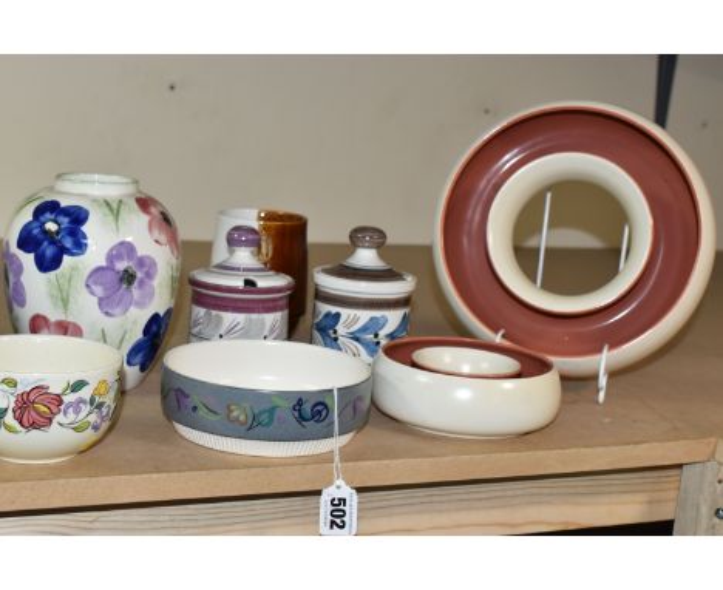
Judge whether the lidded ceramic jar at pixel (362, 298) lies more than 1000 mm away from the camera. Yes.
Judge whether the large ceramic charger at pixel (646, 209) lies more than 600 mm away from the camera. Yes.
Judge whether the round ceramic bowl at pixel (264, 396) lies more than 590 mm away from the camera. Yes.
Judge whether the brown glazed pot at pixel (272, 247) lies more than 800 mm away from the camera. Yes.
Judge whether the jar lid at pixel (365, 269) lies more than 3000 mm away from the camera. No.
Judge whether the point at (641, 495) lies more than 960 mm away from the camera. Yes.
